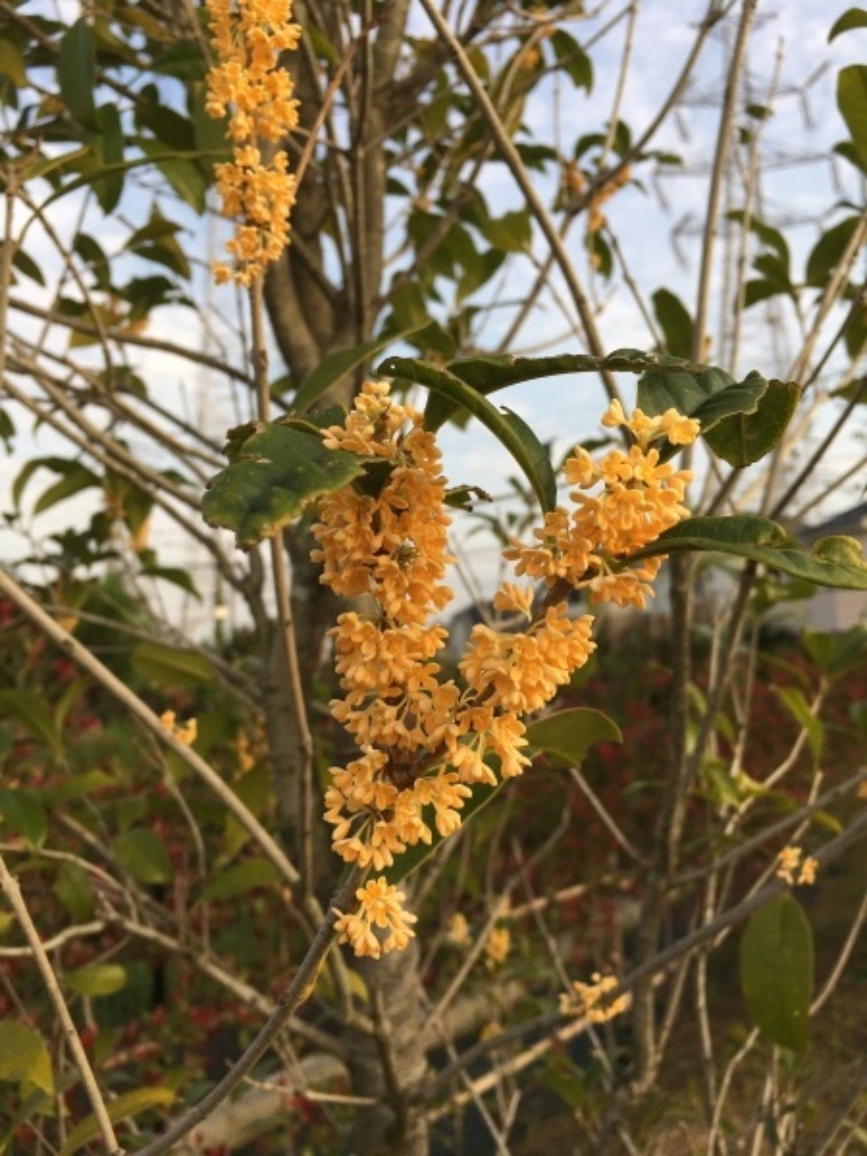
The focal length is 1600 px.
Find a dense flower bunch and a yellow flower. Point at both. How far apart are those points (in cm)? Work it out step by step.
Dense flower bunch: pixel (494, 667), depth ~ 39.0 cm
Yellow flower: pixel (376, 918), depth ~ 42.0 cm
Gap in the image plane ~ 7.3 cm
Depth gap = 42.0 - 39.0 = 3.0 cm
Distance = sqrt(gap in the image plane**2 + depth gap**2) = sqrt(7.3**2 + 3.0**2) = 7.9 cm
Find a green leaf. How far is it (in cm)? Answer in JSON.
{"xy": [490, 420], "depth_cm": 40.1}
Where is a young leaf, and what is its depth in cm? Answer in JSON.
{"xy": [274, 482], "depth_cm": 35.9}
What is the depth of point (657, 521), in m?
0.391
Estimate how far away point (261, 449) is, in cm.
37.0
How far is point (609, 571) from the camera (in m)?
0.395
